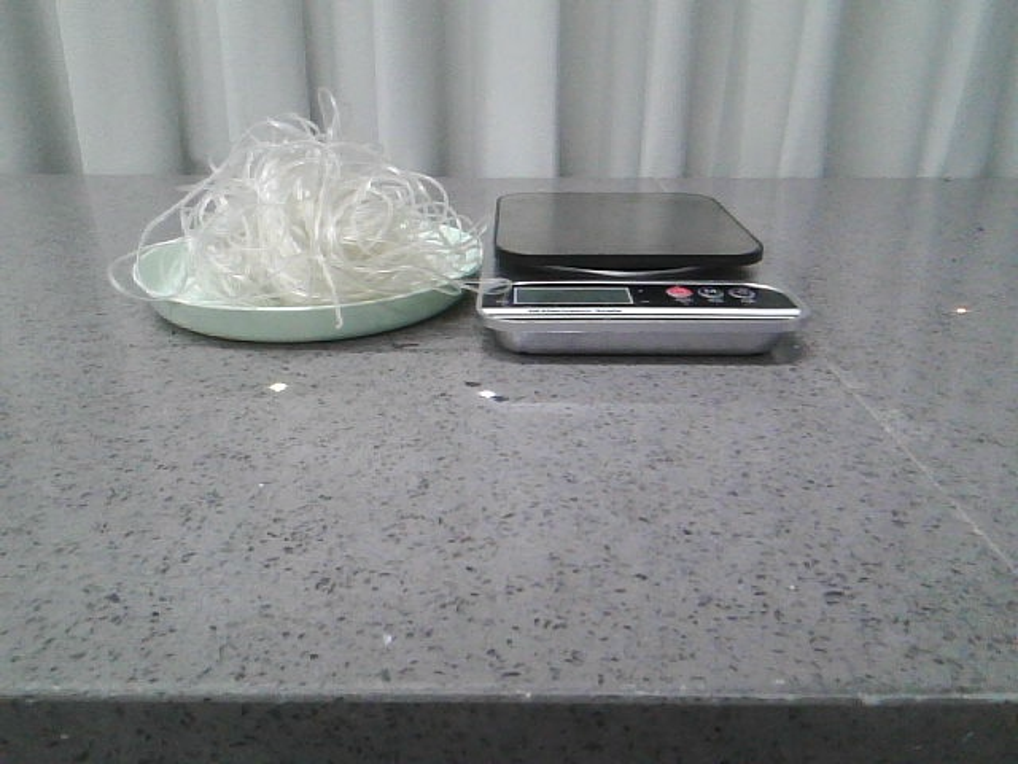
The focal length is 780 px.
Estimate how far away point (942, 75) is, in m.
0.738
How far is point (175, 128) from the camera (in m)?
0.785
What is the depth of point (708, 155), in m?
0.802
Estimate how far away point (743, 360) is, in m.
0.343
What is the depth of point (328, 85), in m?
0.797
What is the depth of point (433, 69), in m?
0.764
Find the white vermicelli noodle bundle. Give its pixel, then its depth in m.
(369, 223), 0.349 m
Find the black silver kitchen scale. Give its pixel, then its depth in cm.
(652, 272), 38.5 cm
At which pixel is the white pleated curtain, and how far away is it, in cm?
(516, 96), 74.3 cm
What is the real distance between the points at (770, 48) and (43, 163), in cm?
74.6
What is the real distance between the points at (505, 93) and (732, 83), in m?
0.233
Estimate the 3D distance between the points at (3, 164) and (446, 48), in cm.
45.4
